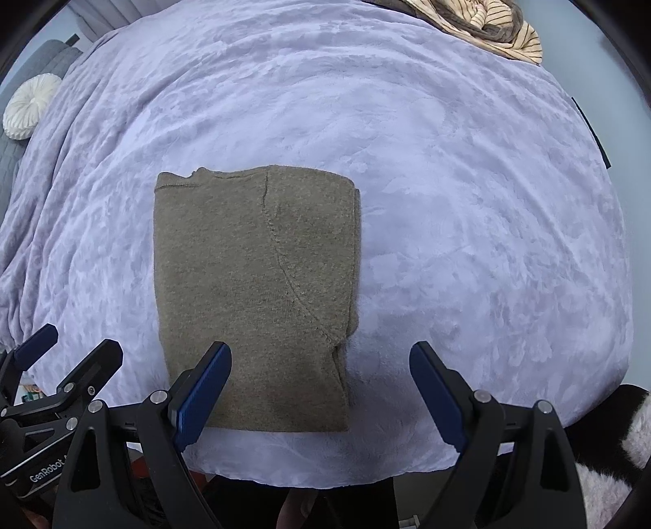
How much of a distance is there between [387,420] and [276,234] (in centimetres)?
21.5

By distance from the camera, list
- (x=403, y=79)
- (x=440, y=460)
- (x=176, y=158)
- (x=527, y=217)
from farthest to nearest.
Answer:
(x=176, y=158)
(x=403, y=79)
(x=527, y=217)
(x=440, y=460)

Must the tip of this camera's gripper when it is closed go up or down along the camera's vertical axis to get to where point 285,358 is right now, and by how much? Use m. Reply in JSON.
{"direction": "down", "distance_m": 0.036}

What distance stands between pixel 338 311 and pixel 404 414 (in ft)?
0.428

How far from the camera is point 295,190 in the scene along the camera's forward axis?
23.8cm

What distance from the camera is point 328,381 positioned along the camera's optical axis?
0.210m

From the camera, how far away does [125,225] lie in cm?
31.2

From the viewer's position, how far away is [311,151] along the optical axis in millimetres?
287

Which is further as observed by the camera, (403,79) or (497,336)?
(403,79)

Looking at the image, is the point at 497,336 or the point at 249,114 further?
the point at 249,114

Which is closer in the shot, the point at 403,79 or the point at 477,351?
the point at 477,351

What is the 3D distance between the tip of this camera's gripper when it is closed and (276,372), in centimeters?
10.9

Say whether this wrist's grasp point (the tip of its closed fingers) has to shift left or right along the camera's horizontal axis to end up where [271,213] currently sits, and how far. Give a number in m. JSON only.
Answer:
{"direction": "left", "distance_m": 0.046}

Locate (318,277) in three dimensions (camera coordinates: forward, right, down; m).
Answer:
(0.223, 0.000, -0.001)

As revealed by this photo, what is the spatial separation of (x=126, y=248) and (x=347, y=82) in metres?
0.419

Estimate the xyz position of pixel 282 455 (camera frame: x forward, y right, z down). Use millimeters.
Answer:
(230, -40, 200)

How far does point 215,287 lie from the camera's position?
23.1 cm

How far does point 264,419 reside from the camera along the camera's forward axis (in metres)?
0.212

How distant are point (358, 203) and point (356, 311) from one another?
0.369 ft

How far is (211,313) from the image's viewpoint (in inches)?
9.00

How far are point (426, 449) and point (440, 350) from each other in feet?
0.375

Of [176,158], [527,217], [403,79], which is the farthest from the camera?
[176,158]

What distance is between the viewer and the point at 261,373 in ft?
0.716

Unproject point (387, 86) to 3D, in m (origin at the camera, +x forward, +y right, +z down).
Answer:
(0.283, 0.102, -0.284)

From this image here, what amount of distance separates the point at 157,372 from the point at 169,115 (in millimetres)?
425

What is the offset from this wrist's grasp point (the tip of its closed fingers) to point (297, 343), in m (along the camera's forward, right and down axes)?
(0.089, -0.020, 0.022)

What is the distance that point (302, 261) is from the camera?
8.91 inches
